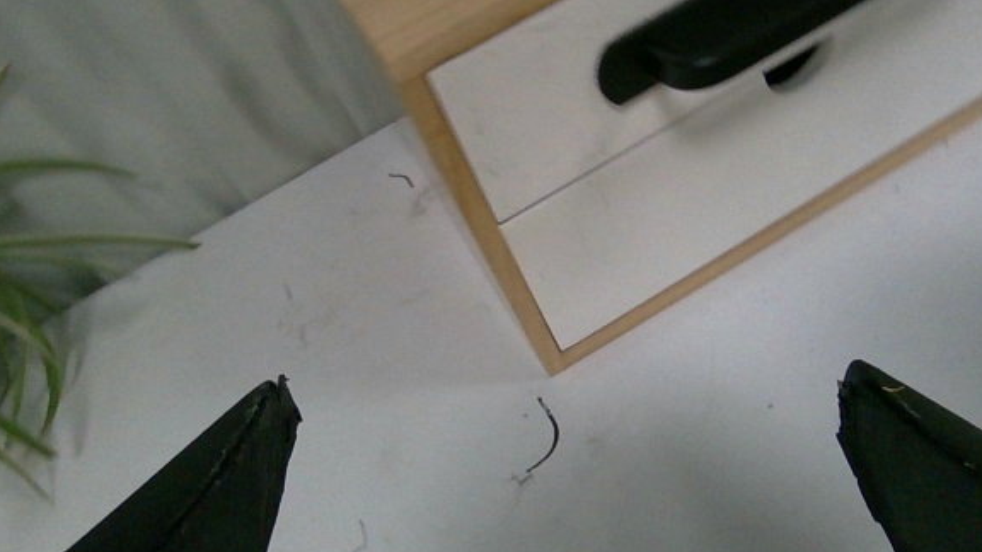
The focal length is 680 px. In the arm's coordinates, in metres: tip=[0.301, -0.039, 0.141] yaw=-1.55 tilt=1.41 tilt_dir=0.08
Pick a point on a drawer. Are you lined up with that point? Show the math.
Drawer: pixel (520, 113)
Going straight down, the gripper lands: below the picture
Error right in the picture ≈ -0.011 m
Error up in the picture ≈ 0.164 m
Picture right, in the arm's axes = (cos(yaw), sin(yaw)) = (cos(-1.55), sin(-1.55)) = (0.021, -1.000)
Picture up, in the arm's axes = (-sin(yaw), cos(yaw)) = (1.000, 0.021)
Move = error right × picture right + error up × picture up = -0.011 × (0.021, -1.000) + 0.164 × (1.000, 0.021) = (0.164, 0.014) m
Target = tip + move = (0.301, -0.039) + (0.164, 0.014) = (0.465, -0.025) m
Length of the move = √(0.164² + 0.014²) = 0.165 m
Lined up (within 0.02 m)? 0.165 ≥ 0.02, so no
